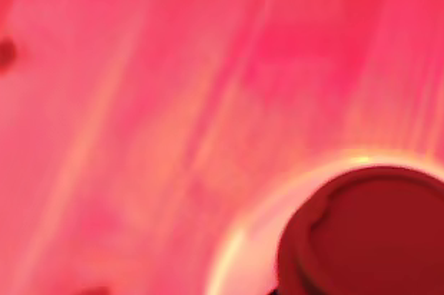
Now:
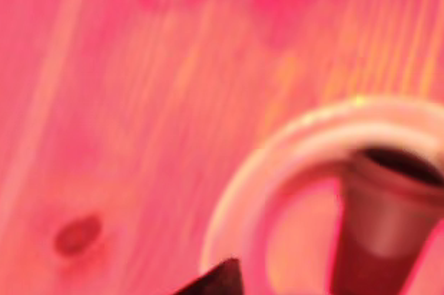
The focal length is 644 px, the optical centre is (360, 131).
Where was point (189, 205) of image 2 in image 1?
[197, 279]
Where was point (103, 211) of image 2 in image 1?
[114, 282]
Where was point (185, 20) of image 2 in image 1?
[207, 108]
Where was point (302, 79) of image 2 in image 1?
[310, 164]
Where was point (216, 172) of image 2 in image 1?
[225, 248]
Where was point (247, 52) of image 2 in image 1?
[260, 138]
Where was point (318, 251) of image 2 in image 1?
out of view
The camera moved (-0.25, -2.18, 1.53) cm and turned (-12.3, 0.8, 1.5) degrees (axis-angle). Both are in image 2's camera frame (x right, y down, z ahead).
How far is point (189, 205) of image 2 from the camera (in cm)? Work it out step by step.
In image 1: (197, 279)
Lens distortion: small
With the camera's turn undone = (197, 279) rotated by (12.3, -0.8, -1.5) degrees = (194, 143)
Disparity in y = 143 - 205 = -62 px
Pixels from centre = 143 - 131 = 12 px
Depth = (focal length × move down - pixels from centre × move ahead) / disparity = (644 × (-2.18) - 12 × 1.53) / (-62) = (-1403.92 - 18.36) / (-62) = -1422.28 / (-62) = 22.9 cm
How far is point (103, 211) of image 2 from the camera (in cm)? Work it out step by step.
In image 1: (114, 282)
Lens distortion: small
With the camera's turn undone = (114, 282) rotated by (12.3, -0.8, -1.5) degrees = (113, 148)
Disparity in y = 148 - 211 = -63 px
Pixels from centre = 148 - 131 = 17 px
Depth = (focal length × move down - pixels from centre × move ahead) / disparity = (644 × (-2.18) - 17 × 1.53) / (-63) = (-1403.92 - 26.01) / (-63) = -1429.93 / (-63) = 22.7 cm
